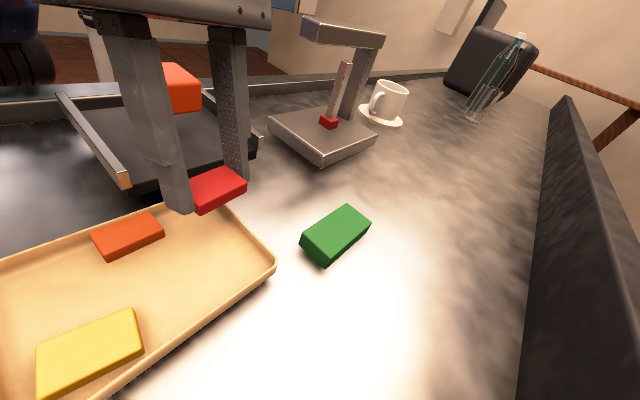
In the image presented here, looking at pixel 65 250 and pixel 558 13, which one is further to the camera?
pixel 558 13

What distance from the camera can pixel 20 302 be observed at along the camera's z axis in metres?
0.17

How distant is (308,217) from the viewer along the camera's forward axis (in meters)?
0.33

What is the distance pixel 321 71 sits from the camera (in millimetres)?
3770

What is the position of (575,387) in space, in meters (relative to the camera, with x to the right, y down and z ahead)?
(0.196, 0.144, 0.190)

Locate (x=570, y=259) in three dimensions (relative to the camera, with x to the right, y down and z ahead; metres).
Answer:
(0.313, 0.074, 0.308)

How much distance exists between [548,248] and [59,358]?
55.5cm

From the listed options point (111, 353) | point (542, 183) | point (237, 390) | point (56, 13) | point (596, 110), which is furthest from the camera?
point (56, 13)

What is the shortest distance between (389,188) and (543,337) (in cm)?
26.6

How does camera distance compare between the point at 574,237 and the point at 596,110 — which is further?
the point at 596,110

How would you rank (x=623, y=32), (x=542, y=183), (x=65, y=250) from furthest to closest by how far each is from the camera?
1. (x=623, y=32)
2. (x=542, y=183)
3. (x=65, y=250)

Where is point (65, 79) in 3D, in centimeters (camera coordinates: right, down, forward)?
(-240.7, -114.0, 233.1)

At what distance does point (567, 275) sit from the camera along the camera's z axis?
291mm

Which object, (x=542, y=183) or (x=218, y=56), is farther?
(x=542, y=183)

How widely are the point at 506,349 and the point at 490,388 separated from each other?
0.183ft

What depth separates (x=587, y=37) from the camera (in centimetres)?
203.1

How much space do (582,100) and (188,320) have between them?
3.28 metres

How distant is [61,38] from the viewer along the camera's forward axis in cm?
292.2

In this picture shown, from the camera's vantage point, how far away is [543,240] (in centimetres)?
40.7

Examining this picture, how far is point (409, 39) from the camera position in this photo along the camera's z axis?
2.86 meters

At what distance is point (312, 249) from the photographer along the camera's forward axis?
27.6cm

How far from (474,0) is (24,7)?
3.27 meters

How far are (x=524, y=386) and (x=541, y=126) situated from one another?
1.40 metres
